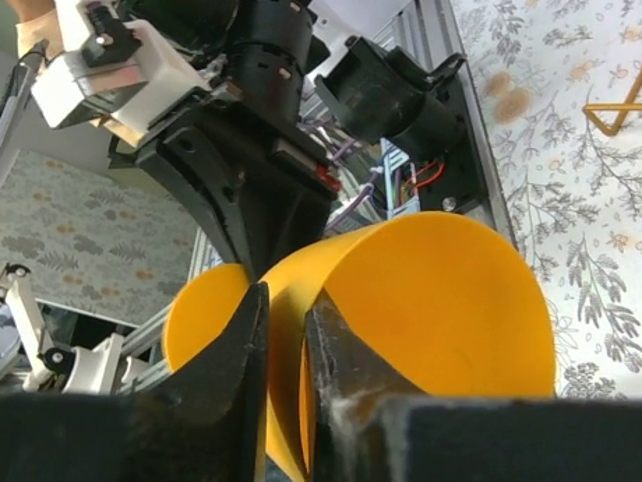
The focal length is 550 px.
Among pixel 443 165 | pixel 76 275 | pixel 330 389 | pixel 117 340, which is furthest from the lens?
pixel 76 275

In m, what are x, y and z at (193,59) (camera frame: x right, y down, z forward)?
(-0.078, -0.110, 0.324)

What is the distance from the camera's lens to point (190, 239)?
2.638 m

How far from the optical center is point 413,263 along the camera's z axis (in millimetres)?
160

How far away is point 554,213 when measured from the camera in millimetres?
445

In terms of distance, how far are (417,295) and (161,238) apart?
250.1 cm

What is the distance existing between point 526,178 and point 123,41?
362 millimetres

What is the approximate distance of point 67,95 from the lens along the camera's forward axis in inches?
9.53

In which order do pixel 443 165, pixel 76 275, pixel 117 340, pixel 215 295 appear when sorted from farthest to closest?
pixel 76 275 > pixel 117 340 > pixel 443 165 > pixel 215 295

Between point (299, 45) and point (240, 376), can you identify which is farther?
point (299, 45)

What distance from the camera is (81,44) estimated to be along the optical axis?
0.233 meters

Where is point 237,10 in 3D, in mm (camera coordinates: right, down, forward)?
(-51, -142, 327)

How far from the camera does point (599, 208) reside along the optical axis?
0.416 metres

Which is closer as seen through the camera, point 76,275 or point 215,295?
point 215,295

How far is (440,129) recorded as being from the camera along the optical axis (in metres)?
0.538

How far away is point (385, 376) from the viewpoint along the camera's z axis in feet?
0.277

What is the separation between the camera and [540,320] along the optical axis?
159mm

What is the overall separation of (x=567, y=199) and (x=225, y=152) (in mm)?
295

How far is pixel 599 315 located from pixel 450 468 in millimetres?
398

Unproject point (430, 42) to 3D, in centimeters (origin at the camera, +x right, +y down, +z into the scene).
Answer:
(13.9, -25.2, 69.1)

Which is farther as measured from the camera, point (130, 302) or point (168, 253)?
point (168, 253)

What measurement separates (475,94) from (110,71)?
434 mm

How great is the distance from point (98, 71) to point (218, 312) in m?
0.126
